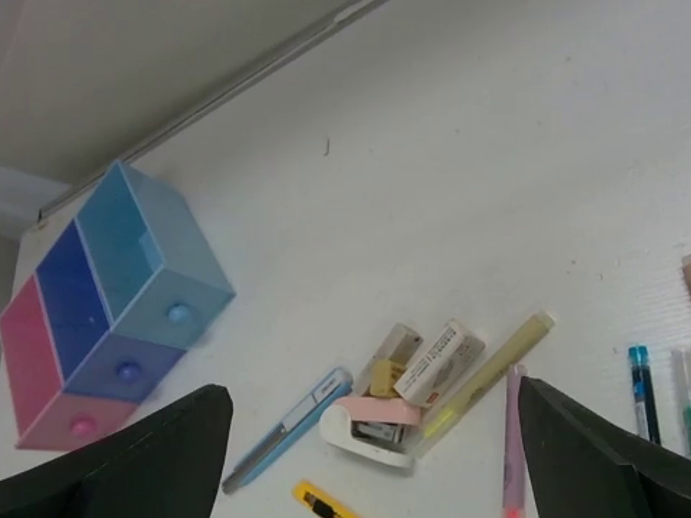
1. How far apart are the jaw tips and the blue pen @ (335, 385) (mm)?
Approx. 252 millimetres.
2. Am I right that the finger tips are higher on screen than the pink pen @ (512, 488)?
Yes.
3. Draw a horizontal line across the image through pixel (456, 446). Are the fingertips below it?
No.
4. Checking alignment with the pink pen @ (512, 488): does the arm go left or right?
Right.
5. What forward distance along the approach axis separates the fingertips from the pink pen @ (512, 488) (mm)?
Approx. 49 millimetres.
